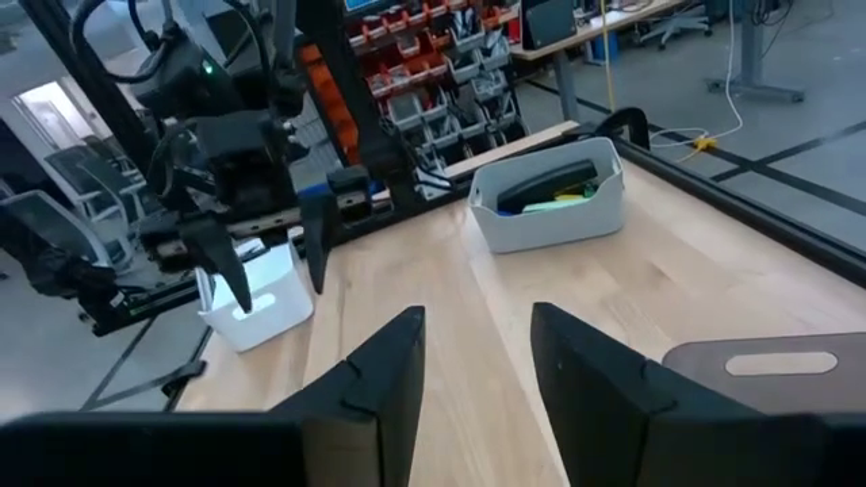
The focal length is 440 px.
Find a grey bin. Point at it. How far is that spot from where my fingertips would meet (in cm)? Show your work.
Where the fingertips would meet: pixel (477, 320), depth ≈ 10.9 cm
Grey bin: pixel (587, 221), depth ≈ 54.4 cm
Ahead = object depth − fingertip depth = 54.4 − 10.9 = 43.5 cm
Right of the fingertips ≈ 18.0 cm
Down from the fingertips ≈ -4.9 cm
Distance = √(ahead² + right² + down²) = √(43.5² + 18.0² + (-4.9)²) = 47.3 cm
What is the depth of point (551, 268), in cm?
53.9
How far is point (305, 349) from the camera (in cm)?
56.7
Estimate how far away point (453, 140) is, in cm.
242.2
